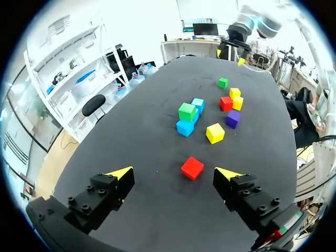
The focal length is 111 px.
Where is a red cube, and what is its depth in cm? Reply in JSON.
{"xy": [193, 168], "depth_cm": 18.4}
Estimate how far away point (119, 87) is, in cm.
132.6
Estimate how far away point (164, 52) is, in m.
2.557
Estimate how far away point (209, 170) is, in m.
0.203
